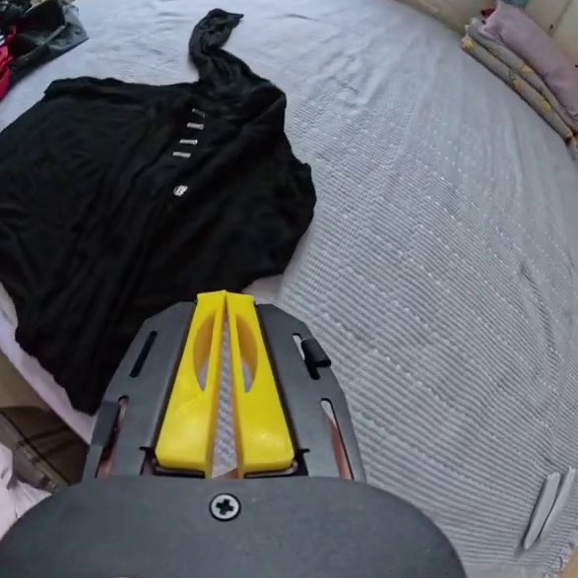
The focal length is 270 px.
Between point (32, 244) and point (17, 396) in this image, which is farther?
point (17, 396)

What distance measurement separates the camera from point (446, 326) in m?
0.36

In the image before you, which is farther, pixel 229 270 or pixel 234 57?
pixel 234 57

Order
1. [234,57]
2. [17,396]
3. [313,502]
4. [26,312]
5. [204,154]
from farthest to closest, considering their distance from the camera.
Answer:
1. [17,396]
2. [234,57]
3. [204,154]
4. [26,312]
5. [313,502]

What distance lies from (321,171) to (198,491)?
1.366ft

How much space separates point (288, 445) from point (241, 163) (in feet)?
1.19

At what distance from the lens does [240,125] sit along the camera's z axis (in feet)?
1.22

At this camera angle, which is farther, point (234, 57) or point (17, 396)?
point (17, 396)

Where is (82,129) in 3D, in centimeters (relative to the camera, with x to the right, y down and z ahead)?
(-33.2, -27.6, 32.5)

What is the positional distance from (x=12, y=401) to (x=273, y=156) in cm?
107.0

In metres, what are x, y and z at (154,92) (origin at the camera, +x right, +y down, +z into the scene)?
(-0.220, -0.354, 0.372)

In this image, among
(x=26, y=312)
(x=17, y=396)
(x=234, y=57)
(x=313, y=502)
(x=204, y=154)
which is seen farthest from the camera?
(x=17, y=396)

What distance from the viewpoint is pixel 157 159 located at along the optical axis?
319mm

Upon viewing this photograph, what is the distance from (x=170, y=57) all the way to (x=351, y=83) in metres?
0.40

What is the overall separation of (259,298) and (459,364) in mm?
298

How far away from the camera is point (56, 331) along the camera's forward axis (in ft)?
0.77

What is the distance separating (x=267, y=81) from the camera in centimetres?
43.7

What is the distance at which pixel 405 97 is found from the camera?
53.1 cm

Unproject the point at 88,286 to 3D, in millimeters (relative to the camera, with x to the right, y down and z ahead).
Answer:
(-226, -4, 255)

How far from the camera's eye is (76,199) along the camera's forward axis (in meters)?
0.29

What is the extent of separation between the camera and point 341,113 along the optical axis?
1.493 feet

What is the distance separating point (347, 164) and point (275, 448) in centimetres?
43.1

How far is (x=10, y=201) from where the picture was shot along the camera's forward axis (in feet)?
0.86
